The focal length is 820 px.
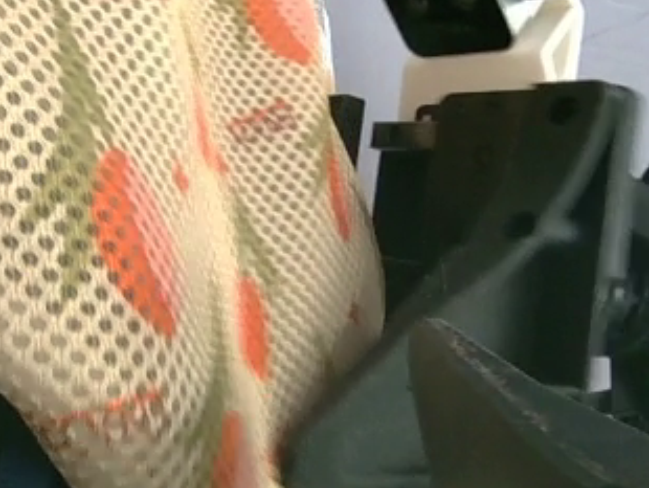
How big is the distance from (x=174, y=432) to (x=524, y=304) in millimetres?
102

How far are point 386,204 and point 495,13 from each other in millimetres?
66

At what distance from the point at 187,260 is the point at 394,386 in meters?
0.062

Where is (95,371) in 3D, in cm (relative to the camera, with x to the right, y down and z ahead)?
(-3.3, 1.8, 11.6)

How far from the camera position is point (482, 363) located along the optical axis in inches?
4.67

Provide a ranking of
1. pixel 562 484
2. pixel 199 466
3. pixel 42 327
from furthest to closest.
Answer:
pixel 199 466, pixel 42 327, pixel 562 484

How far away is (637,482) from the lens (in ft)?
0.254

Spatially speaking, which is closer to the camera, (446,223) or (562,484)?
(562,484)

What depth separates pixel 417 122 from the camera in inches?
10.23

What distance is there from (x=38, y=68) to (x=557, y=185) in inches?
4.95

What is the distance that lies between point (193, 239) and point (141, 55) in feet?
0.107

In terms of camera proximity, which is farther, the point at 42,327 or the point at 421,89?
the point at 421,89

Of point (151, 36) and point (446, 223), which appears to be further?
point (446, 223)

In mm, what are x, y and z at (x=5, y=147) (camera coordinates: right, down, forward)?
(-45, -13, 111)

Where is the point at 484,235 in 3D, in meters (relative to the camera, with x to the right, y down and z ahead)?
(0.037, -0.002, 0.199)

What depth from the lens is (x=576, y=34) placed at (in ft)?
0.831

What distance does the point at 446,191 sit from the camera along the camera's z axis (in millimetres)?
242

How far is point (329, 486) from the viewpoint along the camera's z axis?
16.7cm

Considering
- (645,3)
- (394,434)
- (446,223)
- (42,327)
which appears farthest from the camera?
(645,3)

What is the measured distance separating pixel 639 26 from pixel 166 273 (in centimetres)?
58.6

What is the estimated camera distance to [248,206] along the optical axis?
175 millimetres

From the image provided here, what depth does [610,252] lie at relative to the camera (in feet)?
0.662

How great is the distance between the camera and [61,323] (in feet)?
0.370
